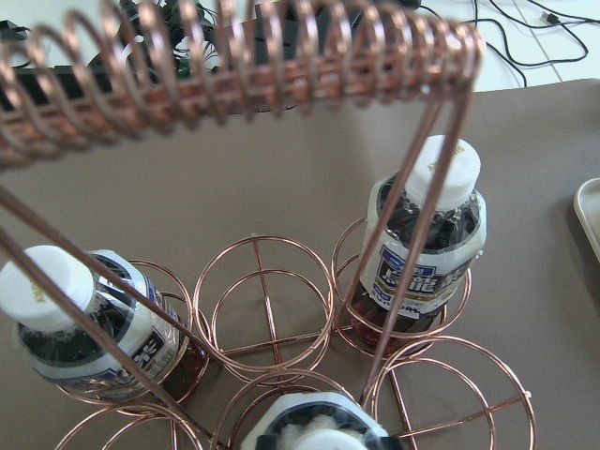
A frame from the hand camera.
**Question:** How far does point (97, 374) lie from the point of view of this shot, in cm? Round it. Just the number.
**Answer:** 21

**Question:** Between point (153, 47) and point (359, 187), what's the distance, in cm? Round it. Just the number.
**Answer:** 36

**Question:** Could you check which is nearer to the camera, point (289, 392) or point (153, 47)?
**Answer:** point (153, 47)

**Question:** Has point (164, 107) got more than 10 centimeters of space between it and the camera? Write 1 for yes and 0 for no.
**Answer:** 0

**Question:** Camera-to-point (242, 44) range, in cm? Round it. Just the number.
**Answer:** 8

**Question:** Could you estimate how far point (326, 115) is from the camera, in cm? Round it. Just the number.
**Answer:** 49

